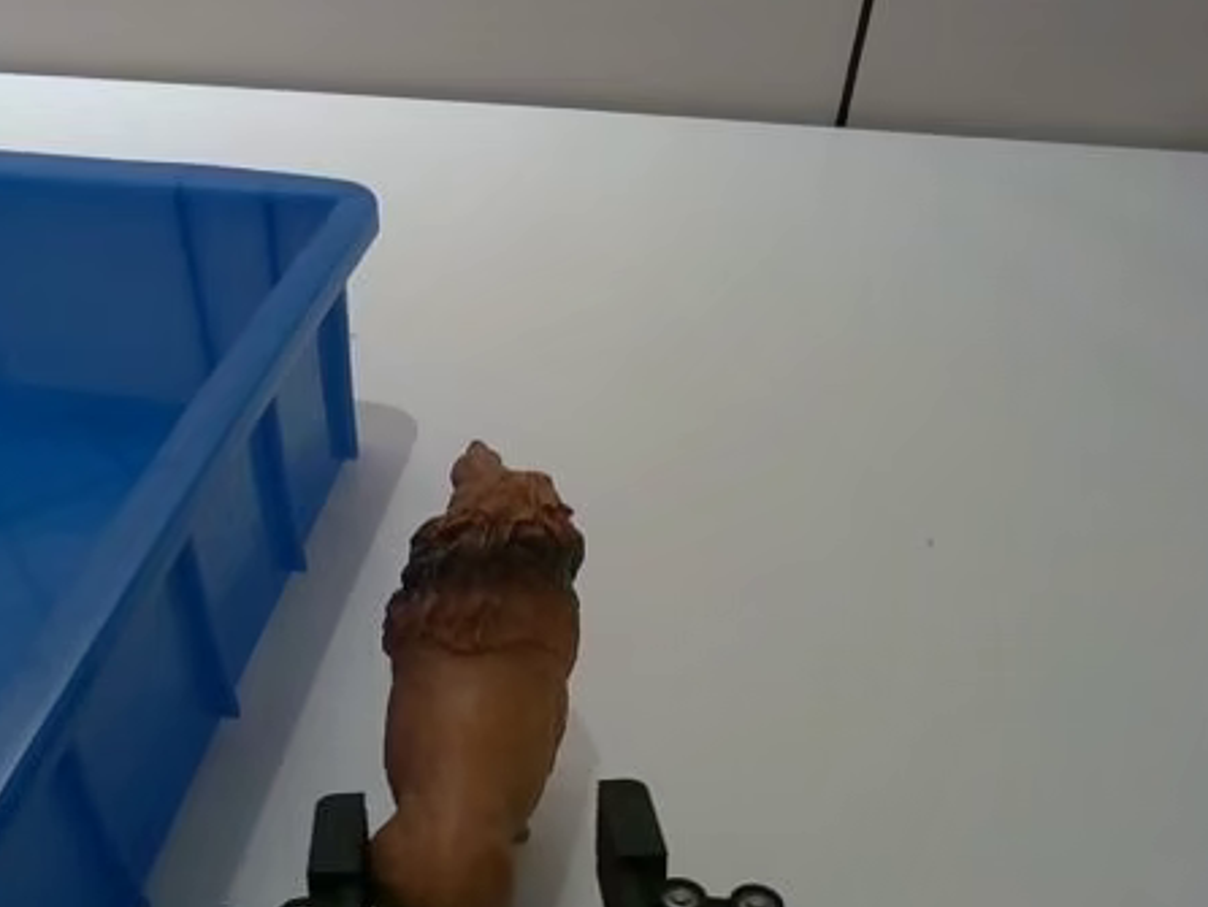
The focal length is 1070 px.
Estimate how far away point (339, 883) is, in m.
0.153
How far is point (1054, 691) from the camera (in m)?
0.241
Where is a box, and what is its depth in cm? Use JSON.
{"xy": [1, 169], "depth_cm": 27.6}
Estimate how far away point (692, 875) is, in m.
0.209
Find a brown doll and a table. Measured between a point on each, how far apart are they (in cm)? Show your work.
Brown doll: pixel (478, 648), depth ≈ 17.2 cm
Table: pixel (946, 445), depth ≈ 30.9 cm
Gap across the image ≈ 14.7 cm
Depth gap = 30.9 - 17.2 = 13.7 cm
Straight-line distance = √(gap across the image² + depth gap²) = √(14.7² + 13.7²) = 20.1 cm
